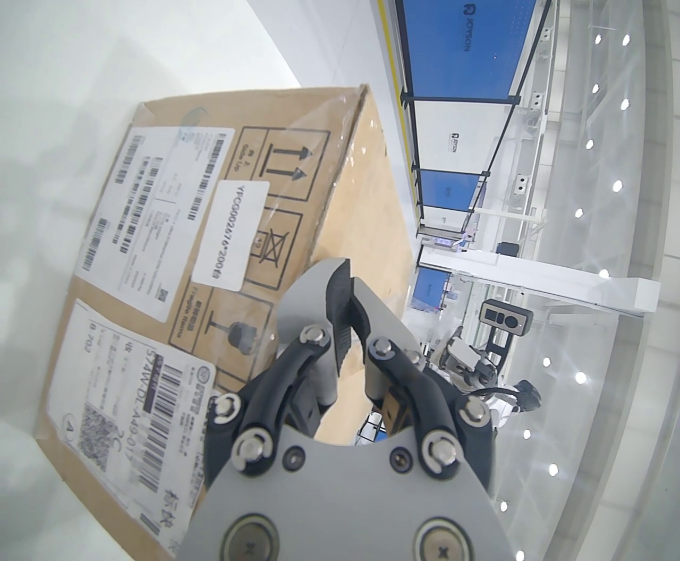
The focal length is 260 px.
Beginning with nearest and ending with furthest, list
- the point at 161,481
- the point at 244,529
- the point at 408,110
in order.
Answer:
the point at 244,529, the point at 161,481, the point at 408,110

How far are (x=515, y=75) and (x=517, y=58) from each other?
177mm

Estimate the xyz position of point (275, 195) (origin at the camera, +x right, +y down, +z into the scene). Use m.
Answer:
(-0.030, -0.036, 0.107)

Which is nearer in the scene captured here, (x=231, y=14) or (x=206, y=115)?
(x=206, y=115)

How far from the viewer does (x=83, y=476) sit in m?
0.113

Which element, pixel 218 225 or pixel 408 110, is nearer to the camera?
pixel 218 225

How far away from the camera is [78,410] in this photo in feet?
0.391

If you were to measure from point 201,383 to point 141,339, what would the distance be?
0.139ft

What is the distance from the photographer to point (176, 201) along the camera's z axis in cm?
12.4

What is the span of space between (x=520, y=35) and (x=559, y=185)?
3.761m

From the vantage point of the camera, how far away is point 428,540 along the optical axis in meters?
0.043

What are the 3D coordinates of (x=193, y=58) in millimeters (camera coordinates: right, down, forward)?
(-117, -168, 179)

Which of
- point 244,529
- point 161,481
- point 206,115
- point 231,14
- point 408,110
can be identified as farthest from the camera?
point 408,110

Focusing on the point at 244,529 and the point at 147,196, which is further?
the point at 147,196

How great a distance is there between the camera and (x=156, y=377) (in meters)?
0.107

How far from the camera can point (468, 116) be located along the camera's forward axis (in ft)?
8.531

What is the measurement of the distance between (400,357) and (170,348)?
0.098m

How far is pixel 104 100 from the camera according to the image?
14.1cm

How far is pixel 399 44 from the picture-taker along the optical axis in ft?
6.920

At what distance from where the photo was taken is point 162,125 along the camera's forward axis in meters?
0.140

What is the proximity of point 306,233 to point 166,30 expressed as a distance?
0.195 m

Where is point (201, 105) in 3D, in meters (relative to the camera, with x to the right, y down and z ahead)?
(-0.080, -0.096, 0.133)

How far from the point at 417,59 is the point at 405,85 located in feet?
1.161
